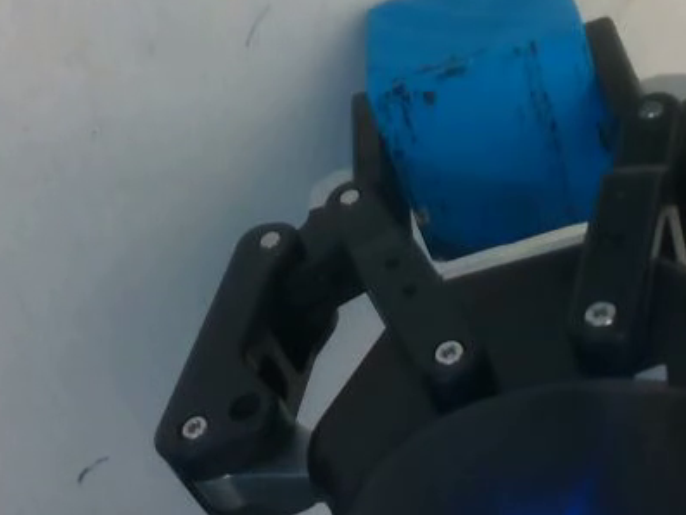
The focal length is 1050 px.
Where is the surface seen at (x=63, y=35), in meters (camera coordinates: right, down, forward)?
(-0.074, -0.059, 0.281)

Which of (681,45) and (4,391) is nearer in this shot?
(681,45)

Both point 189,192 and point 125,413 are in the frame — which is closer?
point 189,192

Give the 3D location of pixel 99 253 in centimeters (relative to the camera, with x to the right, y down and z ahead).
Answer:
(-7.4, -0.1, 32.0)

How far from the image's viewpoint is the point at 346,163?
30.4cm

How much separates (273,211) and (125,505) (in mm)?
135

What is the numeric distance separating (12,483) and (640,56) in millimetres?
253

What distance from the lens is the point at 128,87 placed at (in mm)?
290

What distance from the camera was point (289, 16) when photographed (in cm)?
27.9

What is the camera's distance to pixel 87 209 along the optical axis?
312 mm

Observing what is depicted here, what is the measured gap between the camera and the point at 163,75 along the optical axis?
0.944 ft

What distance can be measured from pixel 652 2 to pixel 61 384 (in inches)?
8.57

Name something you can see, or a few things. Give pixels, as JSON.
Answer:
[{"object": "cube", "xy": [479, 75]}]

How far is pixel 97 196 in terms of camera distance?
1.014 ft

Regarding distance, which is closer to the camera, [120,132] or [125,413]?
[120,132]

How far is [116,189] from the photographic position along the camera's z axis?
0.308m

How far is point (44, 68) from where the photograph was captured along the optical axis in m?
0.286

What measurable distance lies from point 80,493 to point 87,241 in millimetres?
107
